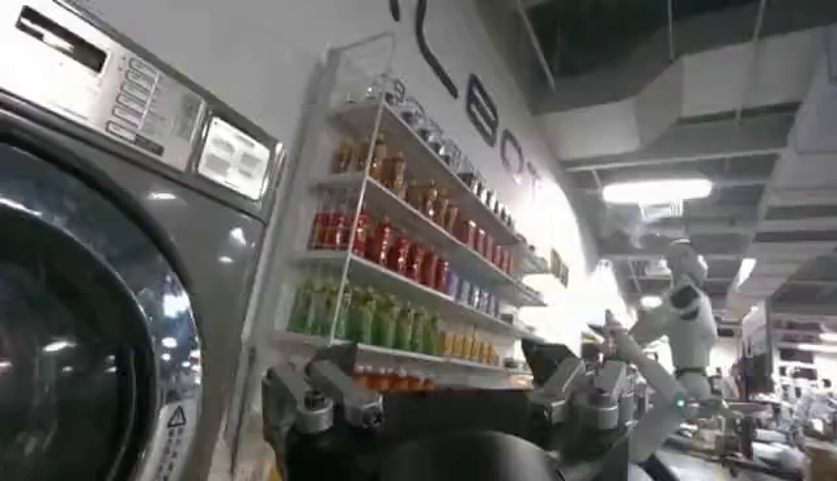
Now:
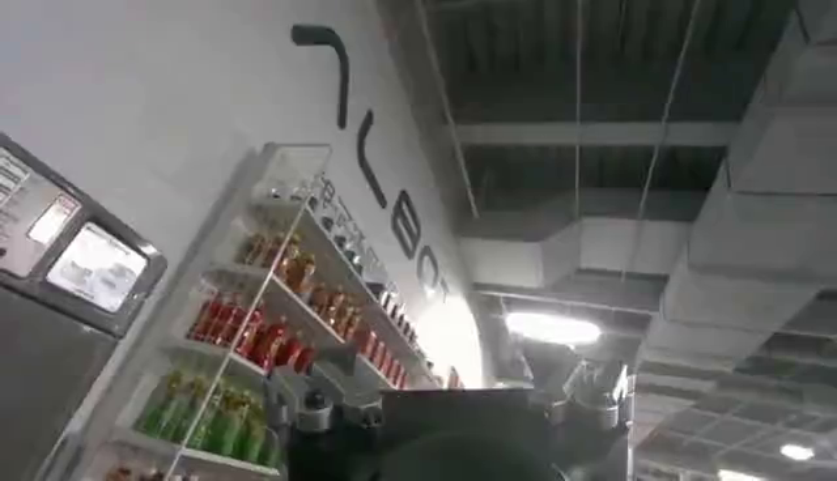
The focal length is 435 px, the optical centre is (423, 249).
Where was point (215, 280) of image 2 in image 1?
[317, 195]
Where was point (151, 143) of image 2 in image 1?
[228, 74]
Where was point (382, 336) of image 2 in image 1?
[481, 224]
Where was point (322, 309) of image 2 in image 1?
[419, 205]
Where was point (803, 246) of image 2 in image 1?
out of view
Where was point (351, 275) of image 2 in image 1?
[440, 167]
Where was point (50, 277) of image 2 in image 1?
[201, 170]
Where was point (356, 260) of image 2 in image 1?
[442, 152]
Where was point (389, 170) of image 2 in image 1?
[453, 56]
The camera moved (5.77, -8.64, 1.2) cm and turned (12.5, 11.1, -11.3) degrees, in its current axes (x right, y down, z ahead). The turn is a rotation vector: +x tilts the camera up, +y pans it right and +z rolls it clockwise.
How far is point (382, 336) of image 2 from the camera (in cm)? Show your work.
Same point in image 1: (481, 224)
Lens distortion: small
Without the rotation = (481, 224) rotated by (-12.5, -11.1, 11.3) degrees = (391, 323)
Parallax in y = 323 - 336 = -13 px
Pixels from centre = 323 - 249 = 74 px
Depth = (focal length × move down - pixels from centre × move ahead) / parallax = (435 × (-8.64) - 74 × 1.2) / (-13) = (-3758.4 - 88.8) / (-13) = -3847.2 / (-13) = 295.9 cm
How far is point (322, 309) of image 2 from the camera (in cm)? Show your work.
Same point in image 1: (419, 205)
Lens distortion: small
Without the rotation = (419, 205) rotated by (-12.5, -11.1, 11.3) degrees = (333, 292)
Parallax in y = 292 - 309 = -17 px
Pixels from centre = 292 - 249 = 43 px
Depth = (focal length × move down - pixels from centre × move ahead) / parallax = (435 × (-8.64) - 43 × 1.2) / (-17) = (-3758.4 - 51.6) / (-17) = -3810 / (-17) = 224.1 cm
